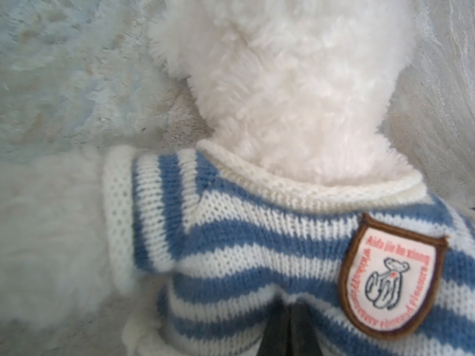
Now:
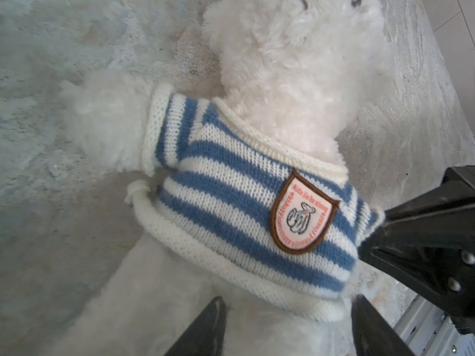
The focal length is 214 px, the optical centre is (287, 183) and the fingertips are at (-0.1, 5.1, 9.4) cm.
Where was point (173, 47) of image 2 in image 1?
[162, 122]
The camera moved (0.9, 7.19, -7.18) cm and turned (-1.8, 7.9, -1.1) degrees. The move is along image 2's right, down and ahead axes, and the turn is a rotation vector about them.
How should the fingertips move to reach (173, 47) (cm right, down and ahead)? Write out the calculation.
Same point in image 1: (162, 122)
Lens distortion: small, but non-square pixels can throw off triangulation
Depth by eye ≈ 18.7 cm
Right of the camera ≈ -9.9 cm
Down from the camera ≈ -11.2 cm
Offset = (right, down, depth) - fingertips = (-9.9, -11.2, 18.7) - (-0.1, 5.1, 9.4) = (-9.8, -16.3, 9.3) cm
Between the fingers? no
